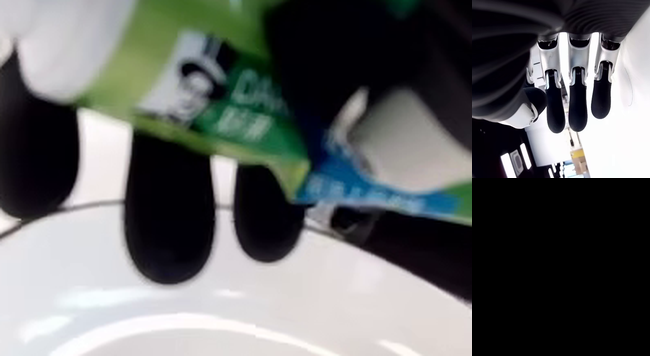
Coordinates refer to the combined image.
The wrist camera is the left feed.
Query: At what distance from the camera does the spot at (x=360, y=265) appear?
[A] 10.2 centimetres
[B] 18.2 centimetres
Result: [B]
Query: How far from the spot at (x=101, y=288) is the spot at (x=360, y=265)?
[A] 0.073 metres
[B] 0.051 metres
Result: [A]
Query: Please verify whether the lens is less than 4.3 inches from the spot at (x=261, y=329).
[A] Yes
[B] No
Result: [B]
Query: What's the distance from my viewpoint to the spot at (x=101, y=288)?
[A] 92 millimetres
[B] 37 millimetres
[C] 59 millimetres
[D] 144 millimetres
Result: [D]
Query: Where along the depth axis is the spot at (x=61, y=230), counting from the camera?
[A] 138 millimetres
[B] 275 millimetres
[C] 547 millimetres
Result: [A]
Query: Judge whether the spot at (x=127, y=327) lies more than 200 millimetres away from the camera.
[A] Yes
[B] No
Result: [B]
